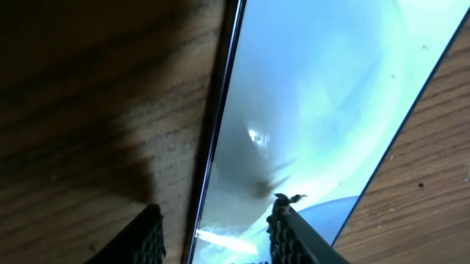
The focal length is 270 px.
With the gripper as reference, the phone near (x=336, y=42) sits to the right.
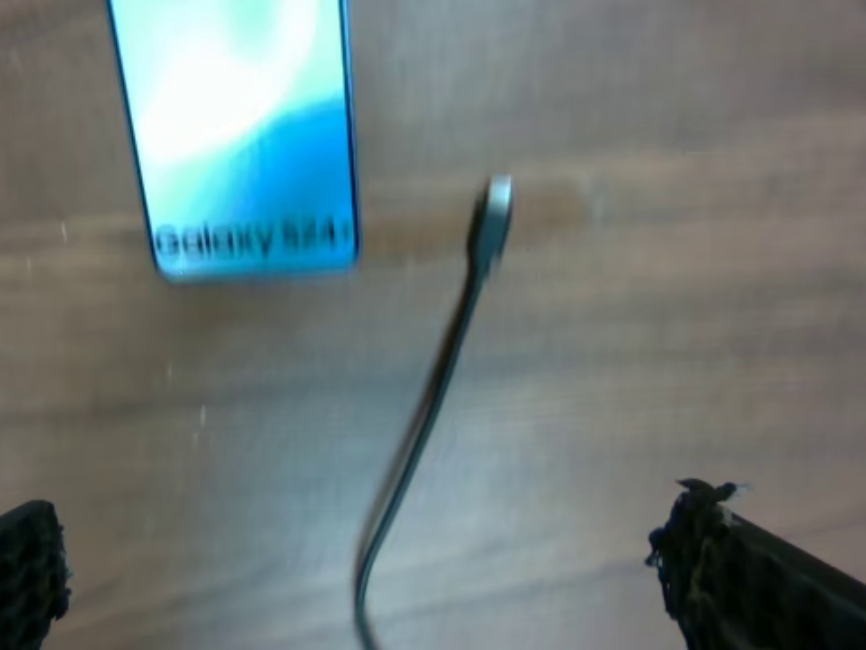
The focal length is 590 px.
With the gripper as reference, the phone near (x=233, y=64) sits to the left.
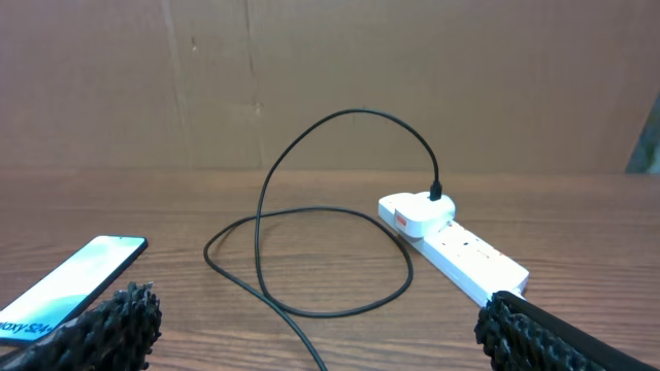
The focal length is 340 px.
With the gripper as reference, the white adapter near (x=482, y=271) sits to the right.
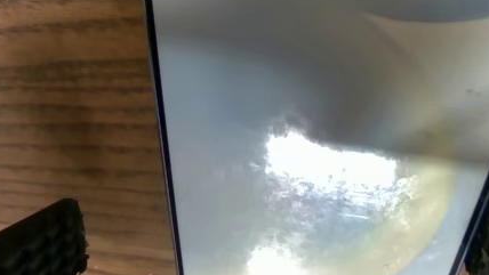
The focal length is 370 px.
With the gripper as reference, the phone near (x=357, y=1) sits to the right.
